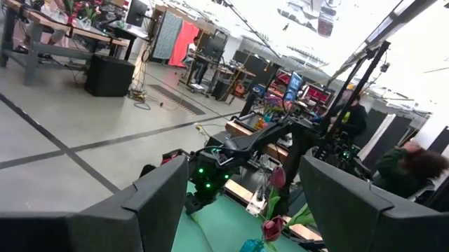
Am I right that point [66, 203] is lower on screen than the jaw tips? Yes.
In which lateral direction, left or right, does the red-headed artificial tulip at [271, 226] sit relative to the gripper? Hmm, right.
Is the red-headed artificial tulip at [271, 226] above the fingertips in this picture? No.
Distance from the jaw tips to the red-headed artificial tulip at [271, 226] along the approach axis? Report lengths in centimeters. 21.8 cm ahead.
